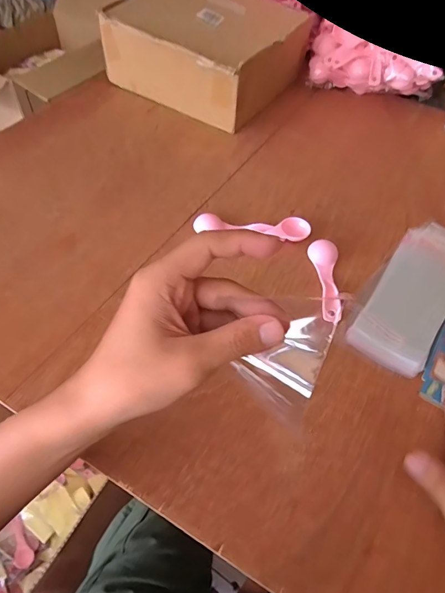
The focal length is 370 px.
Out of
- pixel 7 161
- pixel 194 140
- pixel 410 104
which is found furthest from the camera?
pixel 410 104

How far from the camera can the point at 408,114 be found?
0.681 m

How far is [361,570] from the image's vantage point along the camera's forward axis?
25.8 centimetres

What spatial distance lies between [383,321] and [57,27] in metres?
2.642

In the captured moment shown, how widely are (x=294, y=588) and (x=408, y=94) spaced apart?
781 millimetres

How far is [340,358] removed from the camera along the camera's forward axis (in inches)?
14.35

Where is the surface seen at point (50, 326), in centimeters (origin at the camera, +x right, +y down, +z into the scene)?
(-16.8, 3.1, 37.1)

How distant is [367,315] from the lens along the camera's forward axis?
390mm

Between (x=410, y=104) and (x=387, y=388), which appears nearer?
(x=387, y=388)

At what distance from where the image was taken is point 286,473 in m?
0.296

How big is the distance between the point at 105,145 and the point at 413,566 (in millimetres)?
604

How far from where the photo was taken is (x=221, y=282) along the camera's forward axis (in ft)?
0.726

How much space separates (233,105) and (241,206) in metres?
0.179

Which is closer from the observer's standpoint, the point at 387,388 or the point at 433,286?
the point at 387,388

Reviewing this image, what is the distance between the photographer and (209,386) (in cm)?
34.1

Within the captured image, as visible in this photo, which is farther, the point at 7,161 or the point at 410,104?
the point at 410,104

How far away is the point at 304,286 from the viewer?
422 mm

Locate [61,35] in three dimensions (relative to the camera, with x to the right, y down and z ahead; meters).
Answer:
(-0.925, -1.499, 2.256)

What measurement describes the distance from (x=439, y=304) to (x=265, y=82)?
0.452m

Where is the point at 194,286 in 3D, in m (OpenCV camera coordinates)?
(-0.016, -0.005, 0.218)

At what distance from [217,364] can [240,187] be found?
0.380 metres

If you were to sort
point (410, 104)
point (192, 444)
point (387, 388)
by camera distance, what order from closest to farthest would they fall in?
point (192, 444) → point (387, 388) → point (410, 104)

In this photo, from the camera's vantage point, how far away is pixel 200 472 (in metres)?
0.296
